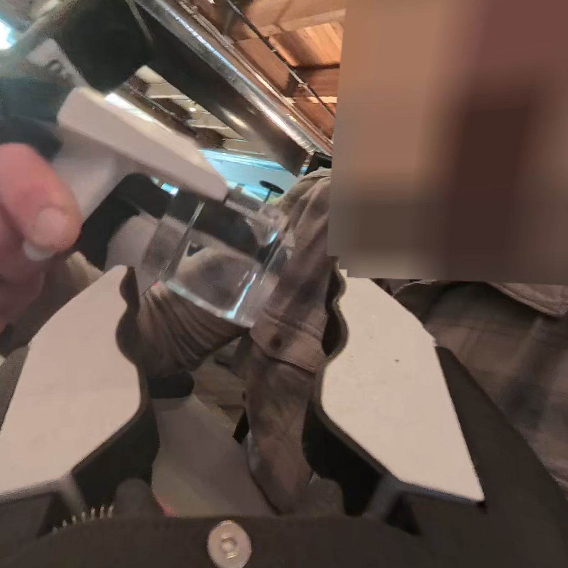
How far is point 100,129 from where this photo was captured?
0.11 m

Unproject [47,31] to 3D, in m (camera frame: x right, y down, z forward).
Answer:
(-0.120, -0.127, 0.171)

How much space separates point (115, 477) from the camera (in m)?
0.06

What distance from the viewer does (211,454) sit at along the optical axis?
38.6 centimetres

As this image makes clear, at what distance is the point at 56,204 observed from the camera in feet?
0.34

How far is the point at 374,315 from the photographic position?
103 mm

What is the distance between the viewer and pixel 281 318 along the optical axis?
0.38 m

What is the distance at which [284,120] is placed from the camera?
4.77 m

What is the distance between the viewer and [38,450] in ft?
0.19

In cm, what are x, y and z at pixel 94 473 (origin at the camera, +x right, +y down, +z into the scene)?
(-3.3, 3.3, 5.8)

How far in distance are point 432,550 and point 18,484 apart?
6.5 cm

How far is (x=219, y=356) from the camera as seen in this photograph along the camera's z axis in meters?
3.02

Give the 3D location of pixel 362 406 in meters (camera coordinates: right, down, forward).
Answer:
(0.015, 0.025, 0.075)
